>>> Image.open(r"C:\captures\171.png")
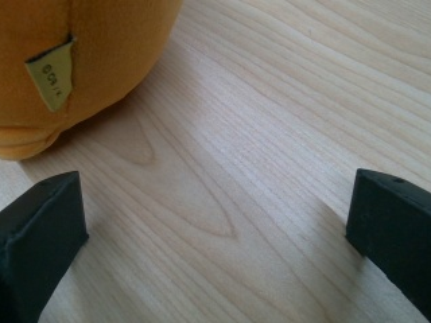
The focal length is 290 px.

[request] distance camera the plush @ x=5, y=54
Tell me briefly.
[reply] Its depth is about 2.3 in.
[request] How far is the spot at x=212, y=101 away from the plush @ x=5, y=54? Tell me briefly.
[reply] Estimated: 3.1 in.
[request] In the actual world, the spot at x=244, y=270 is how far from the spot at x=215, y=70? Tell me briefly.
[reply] Just about 3.4 in.
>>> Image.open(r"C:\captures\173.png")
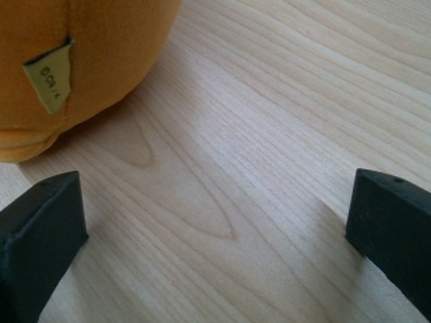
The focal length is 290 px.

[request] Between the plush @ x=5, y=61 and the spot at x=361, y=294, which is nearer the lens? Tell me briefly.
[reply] The plush @ x=5, y=61 is the nearer one.
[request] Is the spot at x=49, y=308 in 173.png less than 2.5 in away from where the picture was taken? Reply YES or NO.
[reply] NO
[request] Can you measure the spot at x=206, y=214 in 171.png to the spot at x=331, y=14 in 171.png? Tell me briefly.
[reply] Somewhere around 5.0 in.
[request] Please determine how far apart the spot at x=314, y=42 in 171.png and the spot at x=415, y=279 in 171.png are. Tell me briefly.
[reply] My estimate is 4.5 in.
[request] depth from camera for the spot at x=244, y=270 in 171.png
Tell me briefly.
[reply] Somewhere near 3.7 in.
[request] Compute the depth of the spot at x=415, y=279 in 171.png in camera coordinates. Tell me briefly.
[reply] Around 2.7 in.
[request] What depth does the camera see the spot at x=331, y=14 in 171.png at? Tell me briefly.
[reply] Estimated at 6.2 in.
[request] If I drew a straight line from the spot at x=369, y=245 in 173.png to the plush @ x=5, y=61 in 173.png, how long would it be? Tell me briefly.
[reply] Somewhere around 3.9 in.
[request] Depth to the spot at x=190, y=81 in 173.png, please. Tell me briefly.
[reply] 5.1 in.
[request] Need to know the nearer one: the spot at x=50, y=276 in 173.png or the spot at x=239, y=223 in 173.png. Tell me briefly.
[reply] It's the spot at x=50, y=276 in 173.png.
